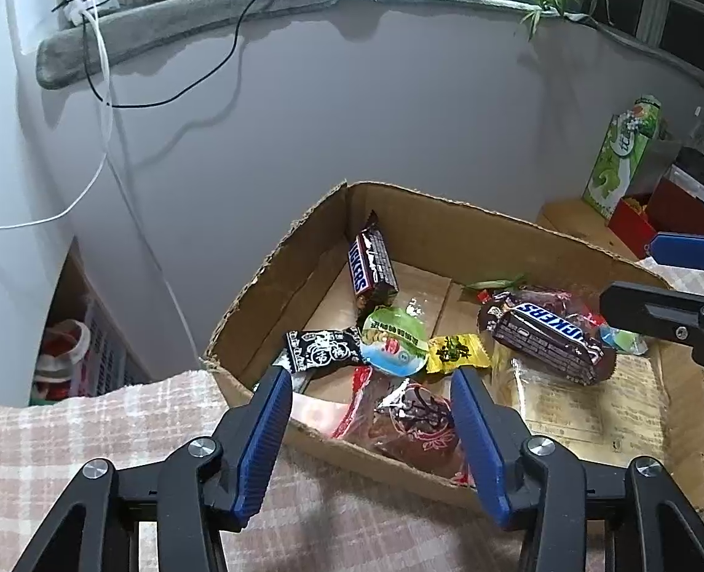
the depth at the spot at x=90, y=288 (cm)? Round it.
approximately 59 cm

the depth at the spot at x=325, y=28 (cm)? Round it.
approximately 43 cm

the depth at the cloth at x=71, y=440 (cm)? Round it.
approximately 18 cm

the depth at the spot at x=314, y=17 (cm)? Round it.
approximately 41 cm

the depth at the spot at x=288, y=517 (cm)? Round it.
approximately 16 cm

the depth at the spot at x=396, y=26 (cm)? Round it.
approximately 45 cm

